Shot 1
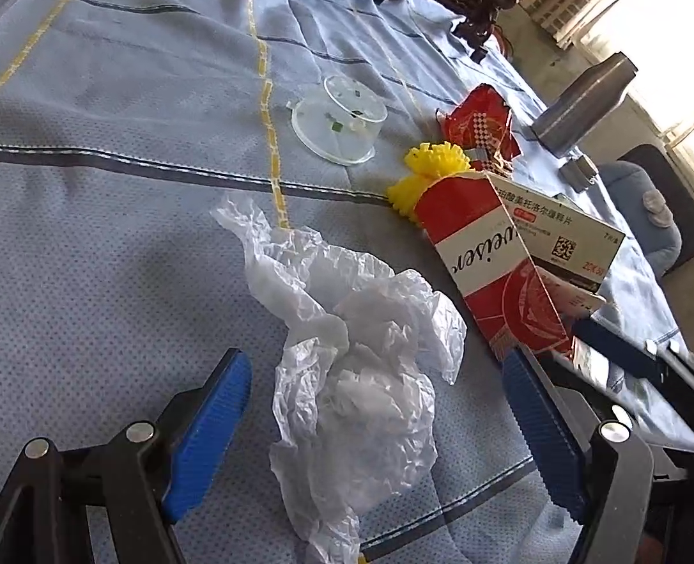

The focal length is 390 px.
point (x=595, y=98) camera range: 42.3 cm
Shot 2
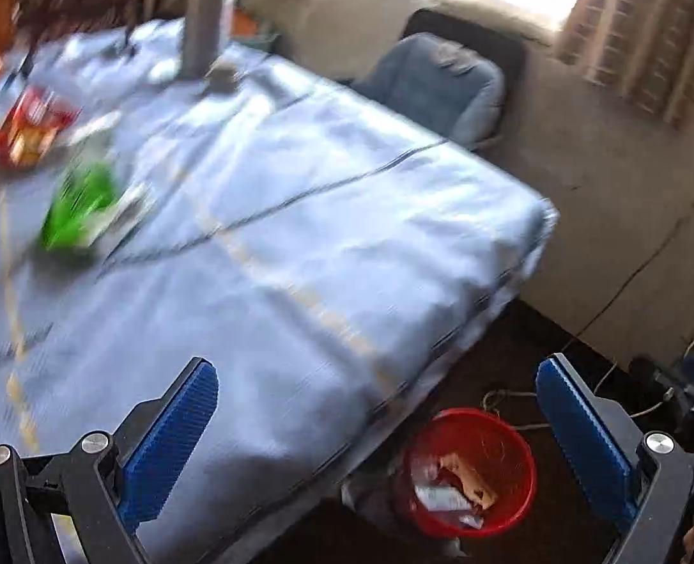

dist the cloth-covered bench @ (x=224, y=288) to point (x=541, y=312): 122.4 cm
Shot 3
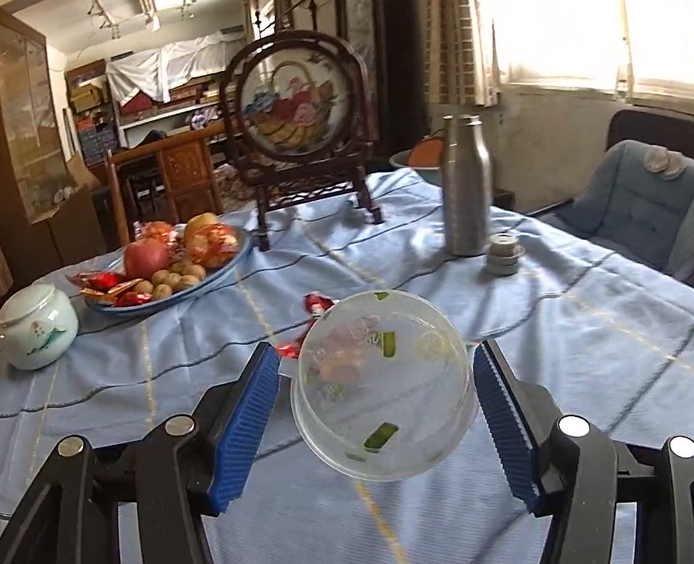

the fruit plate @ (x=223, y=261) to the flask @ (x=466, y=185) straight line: 37.3 cm
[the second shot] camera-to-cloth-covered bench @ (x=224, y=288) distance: 20.5 cm
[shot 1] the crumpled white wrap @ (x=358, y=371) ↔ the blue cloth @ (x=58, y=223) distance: 12.2 cm
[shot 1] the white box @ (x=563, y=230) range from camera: 21.2 cm
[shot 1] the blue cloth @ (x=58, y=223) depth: 11.6 cm
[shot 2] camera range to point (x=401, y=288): 22.3 cm
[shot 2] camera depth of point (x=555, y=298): 113.9 cm
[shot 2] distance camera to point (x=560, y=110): 88.6 cm
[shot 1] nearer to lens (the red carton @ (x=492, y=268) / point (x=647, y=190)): the red carton @ (x=492, y=268)
